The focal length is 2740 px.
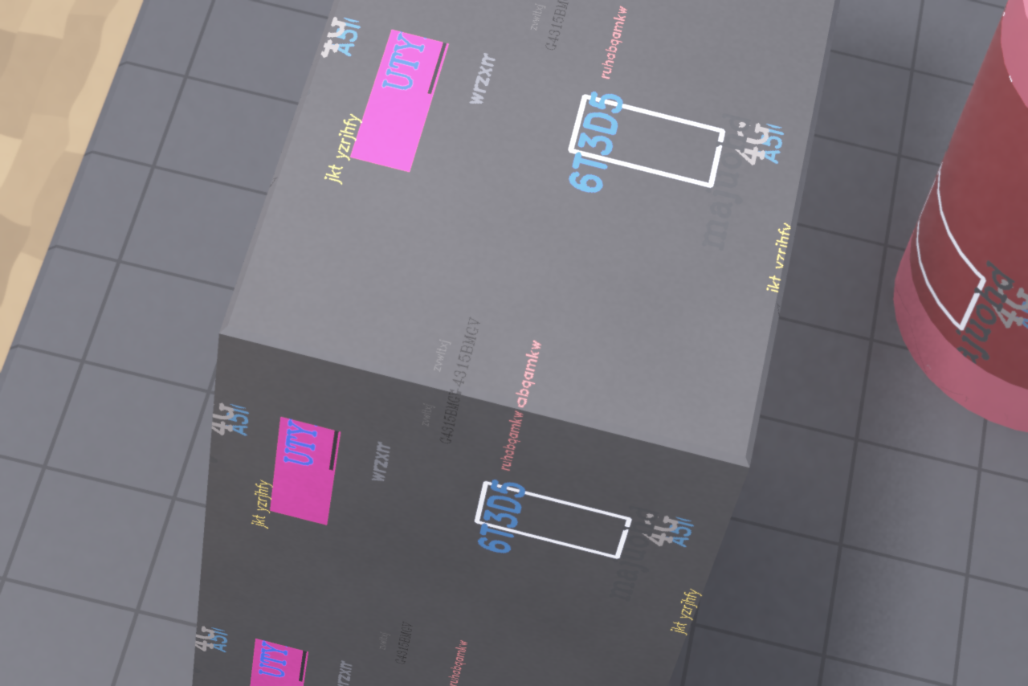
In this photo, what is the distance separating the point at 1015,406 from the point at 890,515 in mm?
38

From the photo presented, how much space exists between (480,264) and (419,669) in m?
0.071

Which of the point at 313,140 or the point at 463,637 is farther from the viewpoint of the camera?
the point at 463,637

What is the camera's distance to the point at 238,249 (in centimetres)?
60.1

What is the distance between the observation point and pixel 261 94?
627 millimetres

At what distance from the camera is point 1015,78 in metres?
0.538

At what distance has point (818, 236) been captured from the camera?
2.049 ft

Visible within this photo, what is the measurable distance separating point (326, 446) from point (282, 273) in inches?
0.93

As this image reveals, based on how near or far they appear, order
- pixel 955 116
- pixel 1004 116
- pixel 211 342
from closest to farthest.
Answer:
pixel 1004 116 < pixel 211 342 < pixel 955 116

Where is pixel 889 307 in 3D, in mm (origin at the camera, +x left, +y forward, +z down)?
(-84, 615, -8)

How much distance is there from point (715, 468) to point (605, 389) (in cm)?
1.6

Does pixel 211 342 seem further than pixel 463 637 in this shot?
Yes

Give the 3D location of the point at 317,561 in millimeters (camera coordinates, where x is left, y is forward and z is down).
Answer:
(26, 362, 29)

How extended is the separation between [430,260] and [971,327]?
10.70 inches

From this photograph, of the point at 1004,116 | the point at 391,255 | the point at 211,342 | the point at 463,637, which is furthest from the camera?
the point at 211,342

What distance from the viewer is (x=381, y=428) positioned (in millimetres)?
334

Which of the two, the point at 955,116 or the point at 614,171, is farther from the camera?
the point at 955,116

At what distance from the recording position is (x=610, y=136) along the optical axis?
35.0cm

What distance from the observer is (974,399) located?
59.8 cm

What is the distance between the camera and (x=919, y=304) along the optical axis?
1.965ft

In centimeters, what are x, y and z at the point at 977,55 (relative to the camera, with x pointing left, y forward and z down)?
(-11.2, 66.3, -6.9)

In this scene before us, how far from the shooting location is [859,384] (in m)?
0.602
